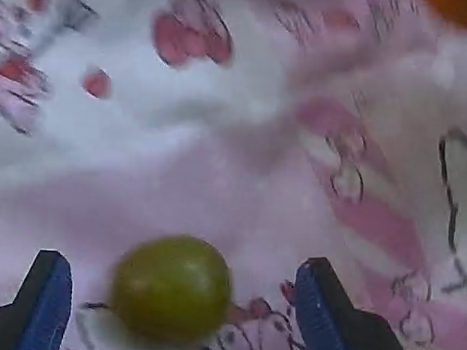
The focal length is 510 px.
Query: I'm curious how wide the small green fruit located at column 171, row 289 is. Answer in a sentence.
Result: To grasp the small green fruit located at column 171, row 289, the gripper must open about 32 millimeters.
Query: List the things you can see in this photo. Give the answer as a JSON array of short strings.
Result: ["round yellowish-green fruit-like item", "pink and white patterned cloth", "two dark gripper fingers", "partly visible orange object"]
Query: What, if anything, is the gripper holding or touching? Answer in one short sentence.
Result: The gripper doesn't appear to be holding anything, as its fingers are open with gaps on both sides of the round green item.
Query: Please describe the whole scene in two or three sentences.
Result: A round, yellowish-green item that looks like a fruit rests on a pale pink and white cloth printed with cartoon-like drawings and red shapes. Two dark gripper fingers reach in from the bottom of the picture, one on either side of the green item. Part of something orange shows in the top right corner.
